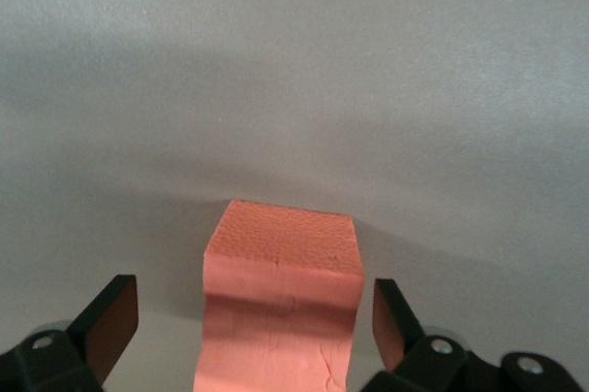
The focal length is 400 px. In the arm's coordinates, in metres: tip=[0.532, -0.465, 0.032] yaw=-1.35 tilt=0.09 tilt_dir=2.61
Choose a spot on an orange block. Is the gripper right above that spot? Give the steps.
Orange block: at (283, 268)
Going straight down, the gripper lands at: (256, 301)
Offset right in the image: about 0.013 m
Offset up in the image: about 0.025 m
Image right, in the arm's axes = (cos(yaw), sin(yaw)) = (cos(-1.35), sin(-1.35)) = (0.219, -0.976)
Image up, in the arm's axes = (-sin(yaw), cos(yaw)) = (0.976, 0.219)
Move = offset right * image right + offset up * image up = 0.013 * (0.219, -0.976) + 0.025 * (0.976, 0.219) = (0.027, -0.007) m
Goal = tip + move = (0.532, -0.465) + (0.027, -0.007) = (0.559, -0.472) m
Distance to move = sqrt(0.027^2 + (-0.007)^2) = 0.028 m
Lined up (within 0.02 m)? 0.028 >= 0.02, so no
